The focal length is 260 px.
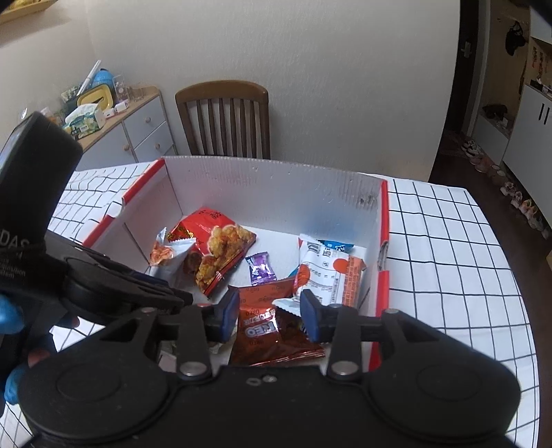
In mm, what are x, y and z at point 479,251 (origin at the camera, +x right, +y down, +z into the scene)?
(313, 24, 290)

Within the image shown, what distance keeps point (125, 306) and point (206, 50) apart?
106.9 cm

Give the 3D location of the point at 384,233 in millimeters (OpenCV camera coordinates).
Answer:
(93, -1, 195)

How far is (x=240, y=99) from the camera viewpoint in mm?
904

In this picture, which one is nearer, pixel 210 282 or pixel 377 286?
pixel 377 286

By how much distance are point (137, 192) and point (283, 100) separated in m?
0.877

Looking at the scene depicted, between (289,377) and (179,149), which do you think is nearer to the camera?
(289,377)

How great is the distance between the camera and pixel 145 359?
0.056m

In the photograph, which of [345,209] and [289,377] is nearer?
[289,377]

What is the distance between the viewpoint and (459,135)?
2.038 metres

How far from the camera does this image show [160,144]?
1043 mm

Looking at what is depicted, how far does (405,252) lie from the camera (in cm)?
30.5

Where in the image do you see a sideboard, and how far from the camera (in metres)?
(131, 134), 0.834 metres

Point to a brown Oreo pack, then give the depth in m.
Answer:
(269, 327), 0.201 m

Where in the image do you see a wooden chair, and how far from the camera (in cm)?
(224, 117), 102.5 cm

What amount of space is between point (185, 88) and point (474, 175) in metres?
2.264

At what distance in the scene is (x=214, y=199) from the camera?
336mm

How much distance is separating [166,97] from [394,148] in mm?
1072

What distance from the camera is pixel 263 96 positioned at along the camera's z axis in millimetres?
824

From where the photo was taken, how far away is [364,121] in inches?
38.10

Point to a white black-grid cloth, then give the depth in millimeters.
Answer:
(449, 241), 309 millimeters
